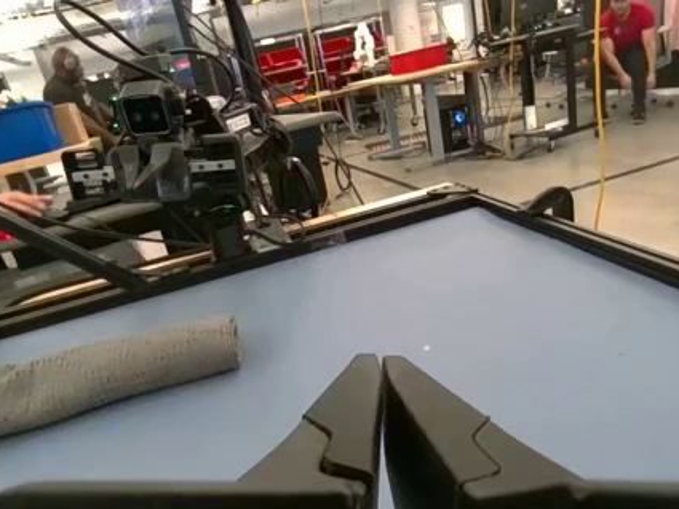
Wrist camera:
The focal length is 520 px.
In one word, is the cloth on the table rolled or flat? Rolled
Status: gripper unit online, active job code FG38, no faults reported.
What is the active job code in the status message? FG38
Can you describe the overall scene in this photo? A pale blue tabletop with a dark raised edge fills the foreground, with a cloth item lying on the left and dark gripper fingers at the bottom. Behind it is a busy workspace with robotic equipment, desks, cables and red chairs. A person in a red shirt is sitting at the upper right, and another person is at the upper left.
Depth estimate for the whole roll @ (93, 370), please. 16.8 inches
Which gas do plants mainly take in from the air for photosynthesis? Plants mainly take in carbon dioxide for photosynthesis.
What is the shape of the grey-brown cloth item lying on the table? A long cylinder
